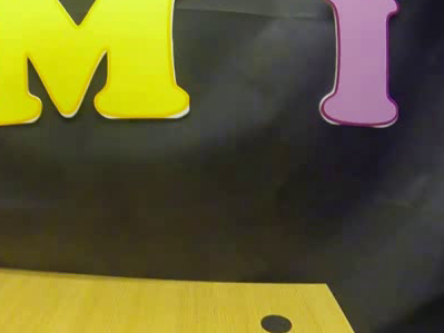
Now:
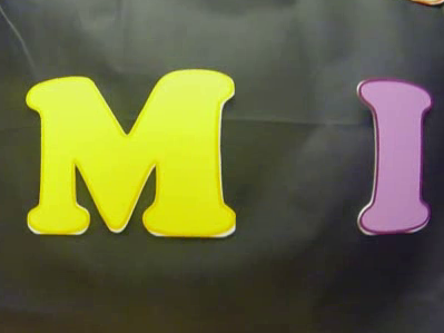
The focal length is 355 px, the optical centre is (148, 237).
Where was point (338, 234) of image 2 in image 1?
[299, 119]
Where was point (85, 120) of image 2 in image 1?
[37, 17]
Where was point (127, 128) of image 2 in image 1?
[78, 20]
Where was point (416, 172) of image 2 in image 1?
[382, 68]
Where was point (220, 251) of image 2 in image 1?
[176, 134]
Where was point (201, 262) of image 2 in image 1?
[157, 146]
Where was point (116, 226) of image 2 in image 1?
[68, 111]
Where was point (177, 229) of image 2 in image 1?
[130, 111]
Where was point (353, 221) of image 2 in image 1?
[314, 108]
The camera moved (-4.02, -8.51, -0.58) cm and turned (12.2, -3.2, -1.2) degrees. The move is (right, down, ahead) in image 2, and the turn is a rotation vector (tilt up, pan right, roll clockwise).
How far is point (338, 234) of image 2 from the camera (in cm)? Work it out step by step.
In image 1: (299, 119)
Lens distortion: too large to triangulate
Depth: about 51.8 cm
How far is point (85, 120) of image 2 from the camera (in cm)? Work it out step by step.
In image 1: (37, 17)
Lens distortion: too large to triangulate
Depth: about 53.5 cm
